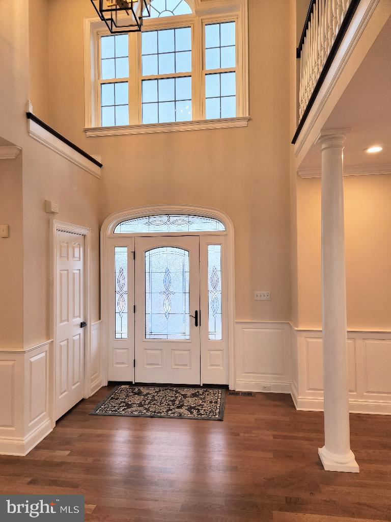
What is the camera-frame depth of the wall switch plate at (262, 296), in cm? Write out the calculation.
Edges: (254, 296), (270, 296)
Actual span parallel to the image plane ≈ 21.4 cm
Apparent span = 270 - 254 = 16 px
Focal length ≈ 350 px
Depth = focal length · actual span / apparent span = 350 · 21.4 / 16 = 468.1 cm
